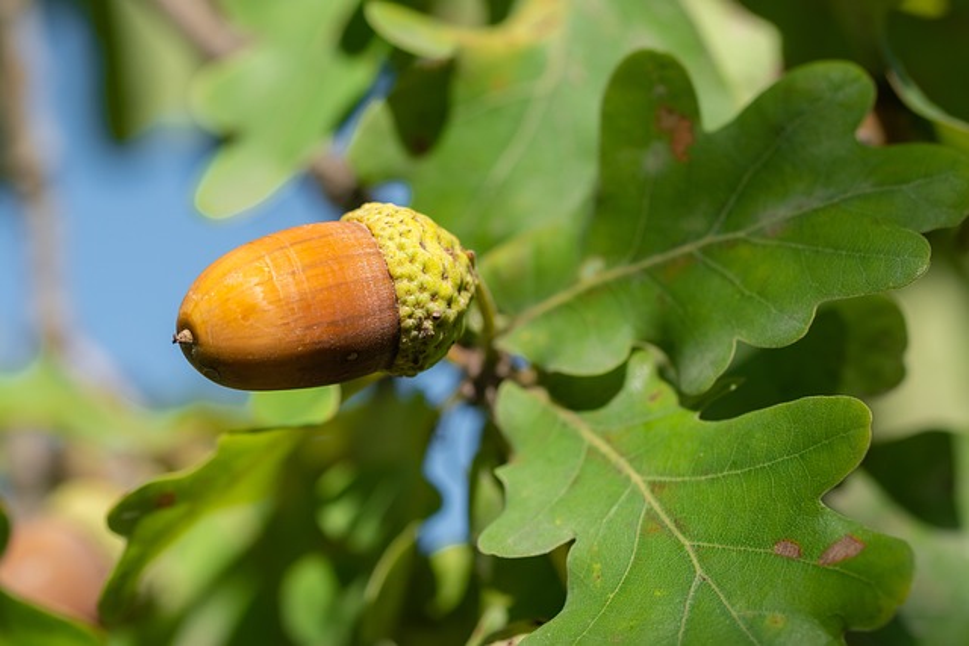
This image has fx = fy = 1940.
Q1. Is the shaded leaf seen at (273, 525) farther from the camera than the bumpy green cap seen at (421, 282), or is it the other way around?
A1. The shaded leaf is the more distant one.

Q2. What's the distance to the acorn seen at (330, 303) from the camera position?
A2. Estimated at 0.18 m.

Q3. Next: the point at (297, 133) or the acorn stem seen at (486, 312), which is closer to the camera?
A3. That would be the acorn stem seen at (486, 312).

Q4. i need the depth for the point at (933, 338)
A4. It's 0.28 m away.

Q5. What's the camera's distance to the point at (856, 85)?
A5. 0.19 m from the camera.

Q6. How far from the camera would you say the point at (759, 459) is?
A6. 0.18 m, roughly.

